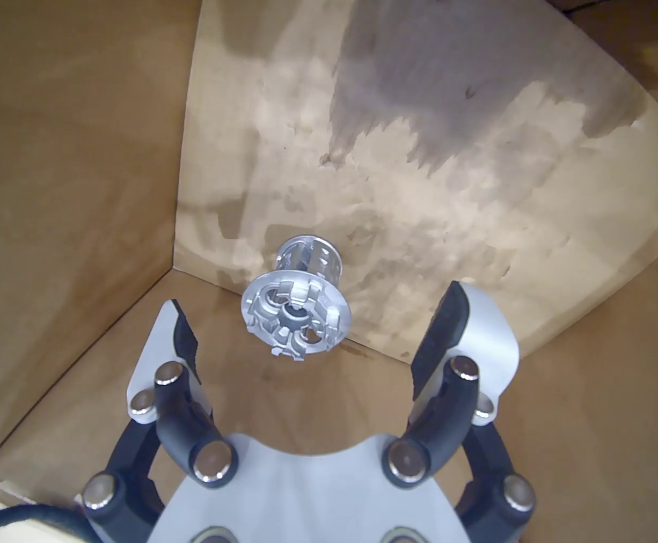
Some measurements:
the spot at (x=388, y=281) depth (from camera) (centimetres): 18
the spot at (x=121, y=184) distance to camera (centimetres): 11
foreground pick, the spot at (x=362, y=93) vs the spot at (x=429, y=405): spot at (x=429, y=405)
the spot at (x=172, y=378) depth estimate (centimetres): 8
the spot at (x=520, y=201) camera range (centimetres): 14
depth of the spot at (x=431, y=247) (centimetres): 16
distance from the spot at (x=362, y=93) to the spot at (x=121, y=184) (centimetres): 12
